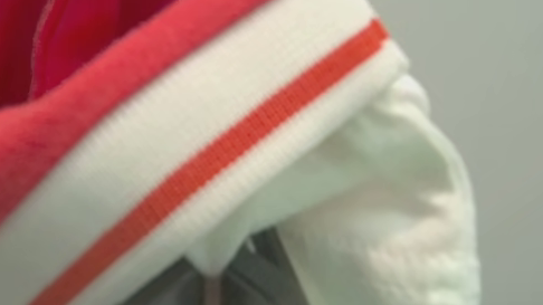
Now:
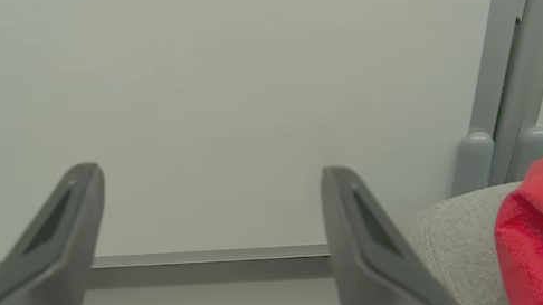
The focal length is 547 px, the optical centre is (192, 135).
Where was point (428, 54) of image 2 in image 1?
out of view
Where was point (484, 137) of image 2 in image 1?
out of view
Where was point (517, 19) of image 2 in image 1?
out of view
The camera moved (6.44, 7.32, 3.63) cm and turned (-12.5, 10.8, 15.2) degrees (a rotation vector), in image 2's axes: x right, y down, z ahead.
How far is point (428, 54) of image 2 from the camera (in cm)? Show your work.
In image 1: out of view, so can't triangulate
Estimated depth ≈ 60.6 cm
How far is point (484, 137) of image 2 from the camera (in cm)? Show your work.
In image 1: out of view, so can't triangulate
Estimated depth ≈ 64.1 cm
